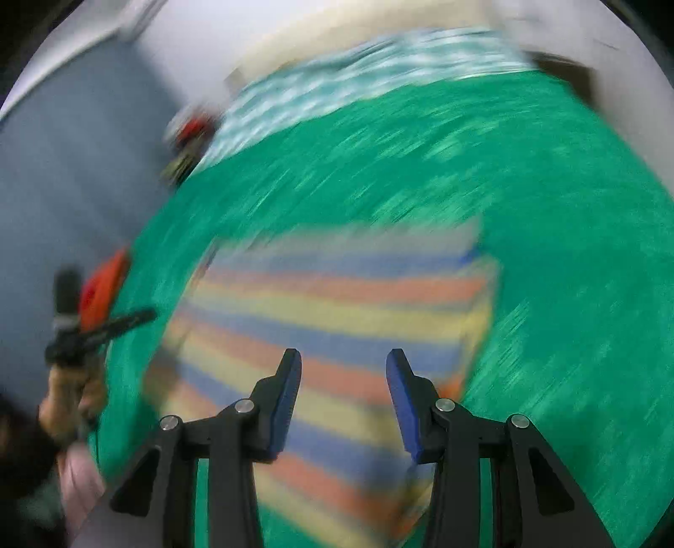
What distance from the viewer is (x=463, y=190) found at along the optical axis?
246 millimetres

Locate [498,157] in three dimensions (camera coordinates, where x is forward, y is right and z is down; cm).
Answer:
(25.3, 20.0, -16.4)

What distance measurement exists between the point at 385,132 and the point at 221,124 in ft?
4.935

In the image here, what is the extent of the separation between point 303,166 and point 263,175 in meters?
0.148

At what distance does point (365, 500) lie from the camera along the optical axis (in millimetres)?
126

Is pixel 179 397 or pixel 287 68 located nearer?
pixel 179 397

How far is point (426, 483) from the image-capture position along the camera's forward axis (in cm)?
12.0

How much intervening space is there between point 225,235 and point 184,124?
6.815 feet

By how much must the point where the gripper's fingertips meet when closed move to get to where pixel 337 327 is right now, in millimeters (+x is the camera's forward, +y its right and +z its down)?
(87, -2, -3)

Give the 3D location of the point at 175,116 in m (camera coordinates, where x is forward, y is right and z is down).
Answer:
(1.661, -1.525, -1.584)

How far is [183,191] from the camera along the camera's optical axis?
1.063 meters

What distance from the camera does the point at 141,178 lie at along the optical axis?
1481 millimetres

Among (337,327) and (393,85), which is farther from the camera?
(393,85)

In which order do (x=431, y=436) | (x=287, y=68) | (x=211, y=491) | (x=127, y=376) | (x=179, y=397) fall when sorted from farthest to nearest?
(x=287, y=68)
(x=127, y=376)
(x=179, y=397)
(x=431, y=436)
(x=211, y=491)

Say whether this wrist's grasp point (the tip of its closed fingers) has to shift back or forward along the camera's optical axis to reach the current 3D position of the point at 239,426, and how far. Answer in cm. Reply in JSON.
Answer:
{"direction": "back", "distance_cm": 6.3}

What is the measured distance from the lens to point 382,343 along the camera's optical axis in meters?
0.191

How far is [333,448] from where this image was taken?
0.159 metres

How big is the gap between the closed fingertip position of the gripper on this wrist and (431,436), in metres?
0.069

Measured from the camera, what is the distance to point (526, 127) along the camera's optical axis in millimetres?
266

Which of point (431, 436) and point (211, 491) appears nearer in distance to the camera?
point (211, 491)

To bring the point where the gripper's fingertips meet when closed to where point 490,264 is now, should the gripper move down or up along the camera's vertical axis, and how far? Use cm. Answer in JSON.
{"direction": "up", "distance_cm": 5.5}

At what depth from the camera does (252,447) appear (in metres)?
0.063

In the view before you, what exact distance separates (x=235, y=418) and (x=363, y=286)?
0.569 ft

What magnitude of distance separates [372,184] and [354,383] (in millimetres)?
257

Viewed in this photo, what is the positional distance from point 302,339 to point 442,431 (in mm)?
169

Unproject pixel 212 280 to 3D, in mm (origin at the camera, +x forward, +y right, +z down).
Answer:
(360, -191, -11)

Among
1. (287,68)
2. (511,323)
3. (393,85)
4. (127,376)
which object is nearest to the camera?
(511,323)
